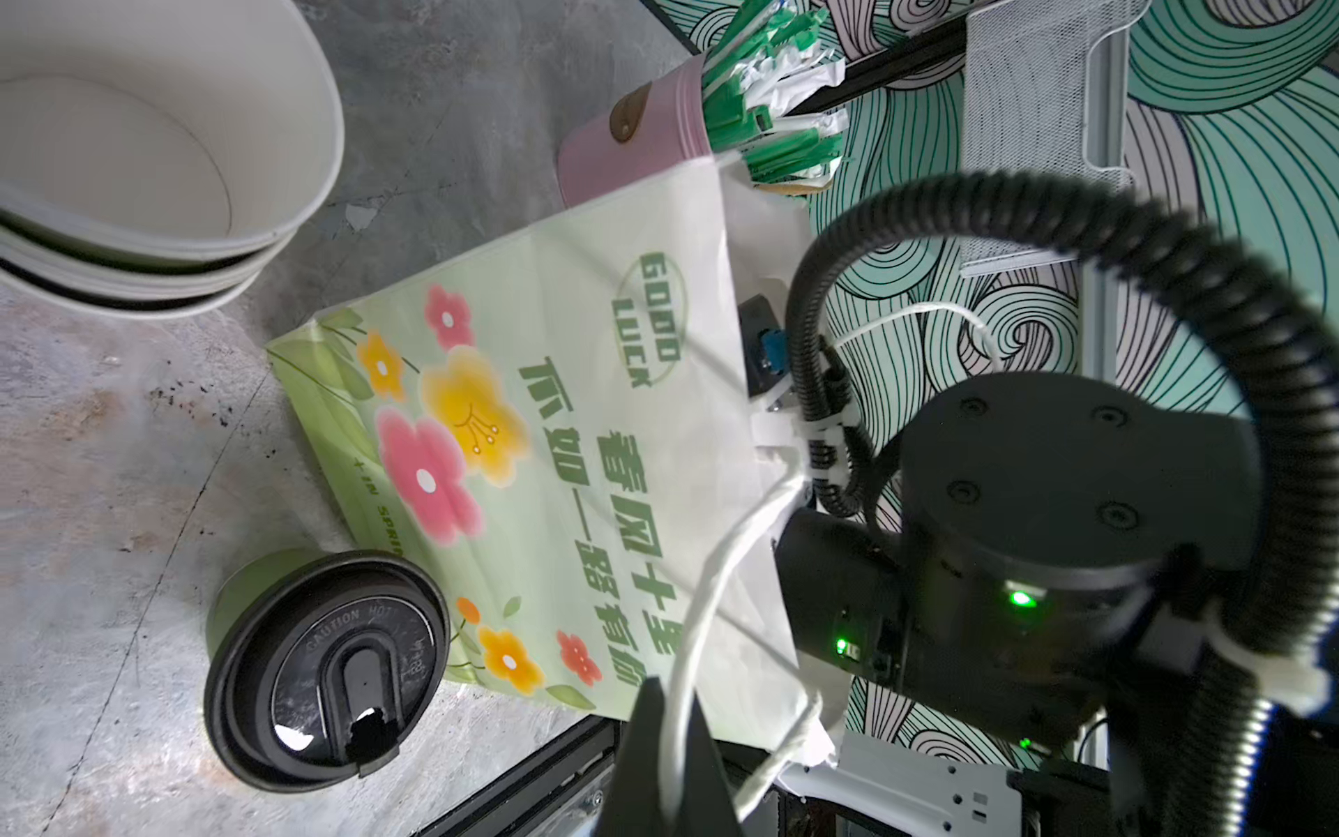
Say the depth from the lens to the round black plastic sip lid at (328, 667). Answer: 18.5 cm
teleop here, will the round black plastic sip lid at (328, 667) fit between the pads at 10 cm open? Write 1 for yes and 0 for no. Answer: 1
